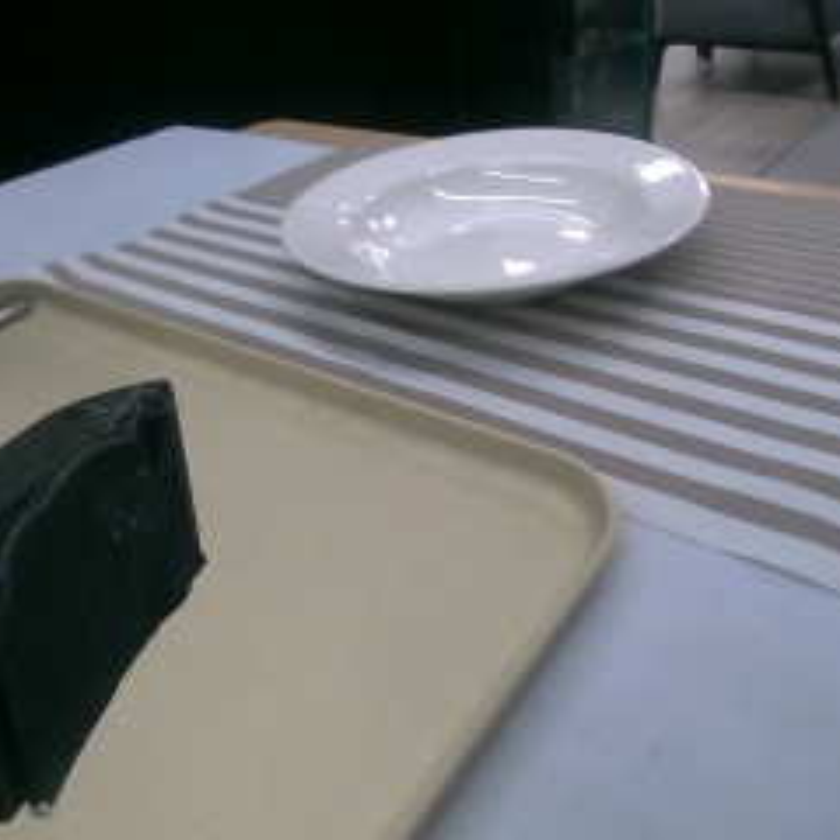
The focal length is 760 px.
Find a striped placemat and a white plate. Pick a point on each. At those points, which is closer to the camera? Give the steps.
Striped placemat: pixel (722, 372), depth ~ 30.7 cm
White plate: pixel (484, 218), depth ~ 43.2 cm
Compare the depths: 30.7 < 43.2
Closer: striped placemat
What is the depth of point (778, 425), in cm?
27.7
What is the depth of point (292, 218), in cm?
38.2
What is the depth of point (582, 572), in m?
0.21
